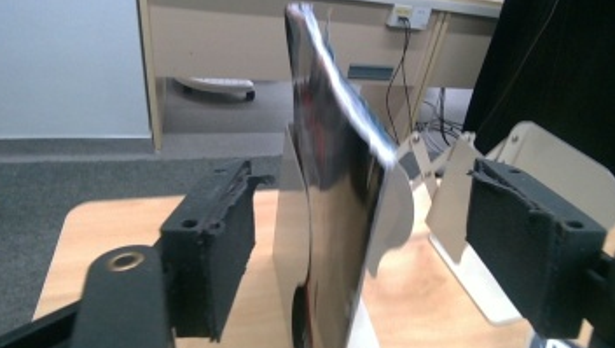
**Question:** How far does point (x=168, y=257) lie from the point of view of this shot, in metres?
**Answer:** 0.070 m.

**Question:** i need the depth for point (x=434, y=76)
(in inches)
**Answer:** 69.3 in.

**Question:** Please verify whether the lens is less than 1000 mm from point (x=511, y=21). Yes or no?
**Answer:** No.

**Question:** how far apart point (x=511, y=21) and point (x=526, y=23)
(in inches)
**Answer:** 2.5 in.

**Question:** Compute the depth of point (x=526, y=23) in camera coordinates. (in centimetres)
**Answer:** 134.3 cm.

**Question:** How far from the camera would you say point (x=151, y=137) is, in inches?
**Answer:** 62.7 in.

